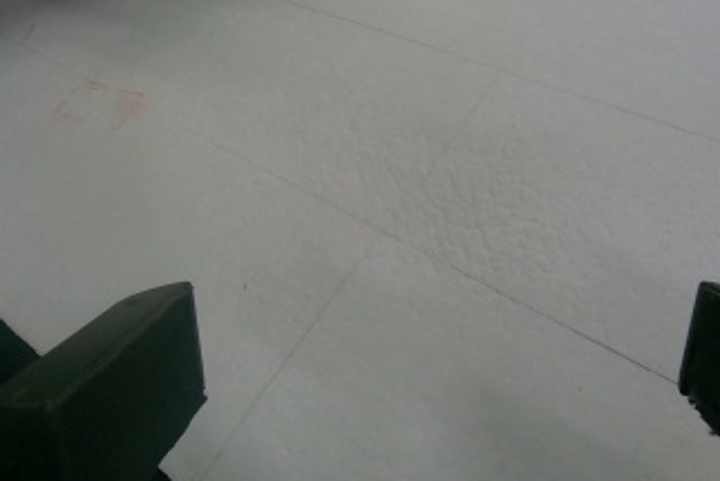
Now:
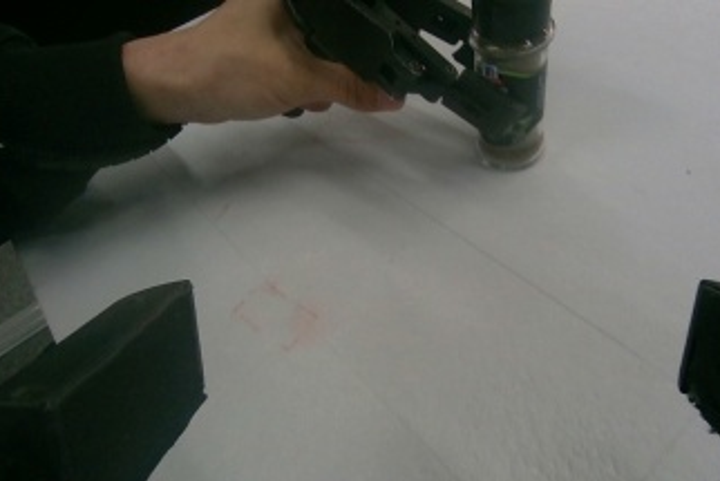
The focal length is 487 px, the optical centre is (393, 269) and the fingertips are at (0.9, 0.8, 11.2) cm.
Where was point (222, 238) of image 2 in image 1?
[34, 55]
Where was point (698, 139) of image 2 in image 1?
out of view
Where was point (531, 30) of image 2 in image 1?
out of view
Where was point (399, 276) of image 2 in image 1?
[221, 43]
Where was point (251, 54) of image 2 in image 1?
out of view
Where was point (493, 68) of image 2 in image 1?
out of view
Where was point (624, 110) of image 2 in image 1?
out of view
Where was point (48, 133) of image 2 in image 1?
out of view
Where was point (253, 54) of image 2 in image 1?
out of view
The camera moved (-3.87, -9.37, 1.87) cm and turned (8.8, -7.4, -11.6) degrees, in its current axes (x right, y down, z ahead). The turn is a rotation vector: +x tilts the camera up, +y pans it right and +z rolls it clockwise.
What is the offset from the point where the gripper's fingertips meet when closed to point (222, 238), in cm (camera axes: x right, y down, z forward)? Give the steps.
Same point in image 1: (34, 55)
Lens distortion: small
With the camera's turn undone = (34, 55) rotated by (-8.8, 7.4, 11.6) degrees = (175, 99)
Disparity in y = 99 − 238 = -139 px
Pixels from centre = 99 − 269 = -170 px
Depth = (focal length × move down − pixels from centre × move ahead) / disparity = (487 × (-9.37) − (-170) × 1.87) / (-139) = (-4563.19 − (-317.9)) / (-139) = -4245.29 / (-139) = 30.5 cm
Right of the camera = (x − centre x) × depth / focal length = (222 − 393) × 30.5 / 487 = -10.7 cm
Down from the camera = (y − centre y) × depth / focal length = (238 − 269) × 30.5 / 487 = -1.9 cm
From the fingertips = (right, down, depth) − fingertips = (-10.7, -1.9, 30.5) − (0.9, 0.8, 11.2) = (-11.6, -2.7, 19.3) cm
Between the fingers? no
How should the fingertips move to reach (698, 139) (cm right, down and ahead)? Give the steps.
Same point in image 1: out of view, so can't triangulate
Depth by eye ≈ 28.1 cm
Right of the camera ≈ 17.8 cm
Down from the camera ≈ -7.6 cm
From the fingertips = (right, down, depth) − fingertips = (17.8, -7.6, 28.1) − (0.9, 0.8, 11.2) = (16.9, -8.4, 16.9) cm
Between the fingers? no
